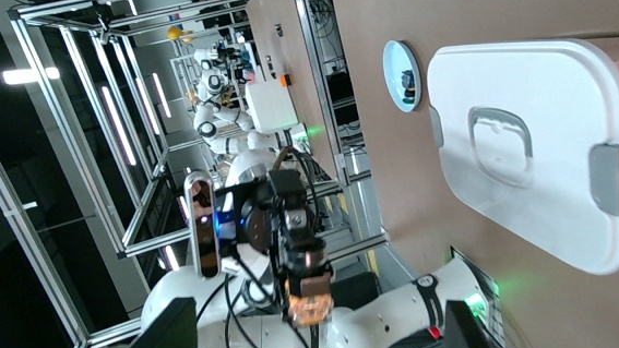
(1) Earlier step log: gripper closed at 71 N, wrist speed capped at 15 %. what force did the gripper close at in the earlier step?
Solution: 71 N
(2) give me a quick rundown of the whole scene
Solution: The view is turned sideways and shows a brown tabletop with a white lidded container with grey latches and a small round light-blue dish holding something dark. White robot arms with green lights are mounted nearby, one with a camera and cables in the foreground. Behind them are more white arms, another table and metal framing with strip lights.
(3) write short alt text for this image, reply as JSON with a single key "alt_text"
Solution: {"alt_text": "Sideways view of a robot lab with white robot arms, metal framing and a white lidded container on a brown table"}
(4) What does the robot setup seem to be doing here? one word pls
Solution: Manipulation
(5) What's the distance from the claw tips to the point at pixel column 308, row 290 in inches?
Solution: 7.0
